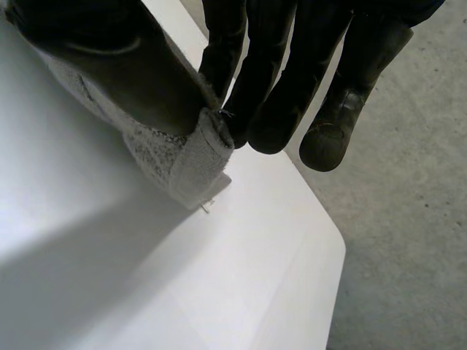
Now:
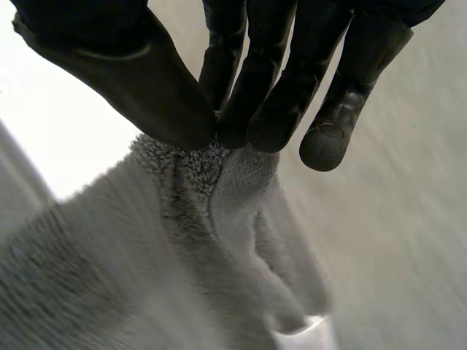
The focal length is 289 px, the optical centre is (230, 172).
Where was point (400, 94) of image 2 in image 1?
[431, 53]
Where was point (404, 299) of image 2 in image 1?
[414, 230]
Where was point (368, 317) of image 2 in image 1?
[382, 243]
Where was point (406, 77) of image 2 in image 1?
[438, 37]
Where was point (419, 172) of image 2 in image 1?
[440, 124]
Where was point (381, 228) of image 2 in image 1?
[401, 171]
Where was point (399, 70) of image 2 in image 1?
[433, 30]
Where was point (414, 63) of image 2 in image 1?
[448, 24]
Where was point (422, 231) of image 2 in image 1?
[436, 175]
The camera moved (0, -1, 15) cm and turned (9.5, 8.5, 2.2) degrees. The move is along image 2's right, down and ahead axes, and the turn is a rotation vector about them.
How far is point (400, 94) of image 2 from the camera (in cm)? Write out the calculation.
In image 1: (431, 53)
Lens distortion: small
Without the rotation = (431, 53) rotated by (-9.5, -8.5, -2.2) degrees = (362, 107)
Disparity in x = 362 - 400 = -38 px
Pixels from centre = 362 - 230 = 132 px
Depth = (focal length · move right - pixels from centre · move ahead) / disparity = (289 · 0 - 132 · 15) / (-38) = (0 - 1980) / (-38) = -1980 / (-38) = 52.1 cm
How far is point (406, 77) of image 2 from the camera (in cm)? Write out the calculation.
In image 1: (438, 37)
Lens distortion: small
Without the rotation = (438, 37) rotated by (-9.5, -8.5, -2.2) degrees = (366, 94)
Disparity in x = 366 - 406 = -40 px
Pixels from centre = 366 - 230 = 136 px
Depth = (focal length · move right - pixels from centre · move ahead) / disparity = (289 · 0 - 136 · 15) / (-40) = (0 - 2040) / (-40) = -2040 / (-40) = 51.0 cm
